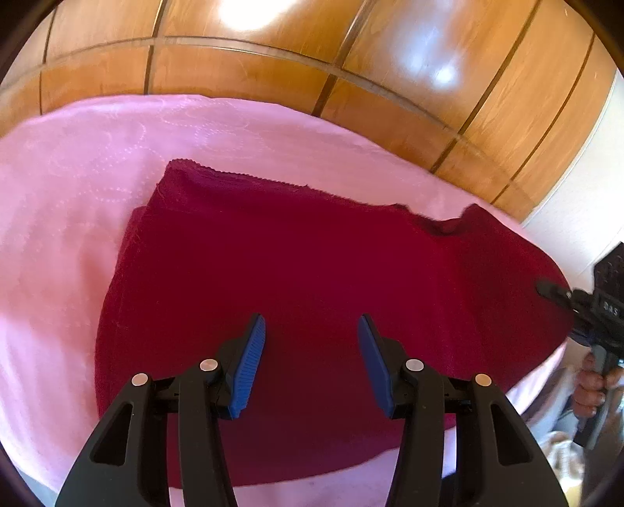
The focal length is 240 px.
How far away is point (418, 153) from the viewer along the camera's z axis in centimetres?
56.9

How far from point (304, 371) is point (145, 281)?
0.126 m

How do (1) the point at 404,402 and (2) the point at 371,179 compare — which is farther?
(2) the point at 371,179

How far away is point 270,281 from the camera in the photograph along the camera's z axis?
17.4 centimetres

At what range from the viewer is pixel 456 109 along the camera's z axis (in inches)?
17.71

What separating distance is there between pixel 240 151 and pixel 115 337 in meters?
0.274

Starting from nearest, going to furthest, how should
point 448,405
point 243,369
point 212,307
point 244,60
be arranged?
1. point 448,405
2. point 243,369
3. point 212,307
4. point 244,60

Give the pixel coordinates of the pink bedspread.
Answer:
(78, 203)

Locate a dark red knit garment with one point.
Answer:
[312, 281]

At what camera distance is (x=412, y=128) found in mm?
508

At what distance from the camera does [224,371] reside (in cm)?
7.5

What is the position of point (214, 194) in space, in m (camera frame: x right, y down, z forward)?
(-0.092, -0.061, 0.204)

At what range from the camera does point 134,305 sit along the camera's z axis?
0.125 m

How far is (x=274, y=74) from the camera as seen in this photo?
0.383 meters

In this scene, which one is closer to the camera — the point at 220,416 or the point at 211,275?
the point at 220,416

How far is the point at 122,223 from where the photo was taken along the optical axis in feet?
0.556

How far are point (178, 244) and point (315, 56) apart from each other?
1.511ft

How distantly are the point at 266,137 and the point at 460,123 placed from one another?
0.526m

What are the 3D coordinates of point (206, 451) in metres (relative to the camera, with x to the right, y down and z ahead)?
(-0.026, 0.048, 0.040)
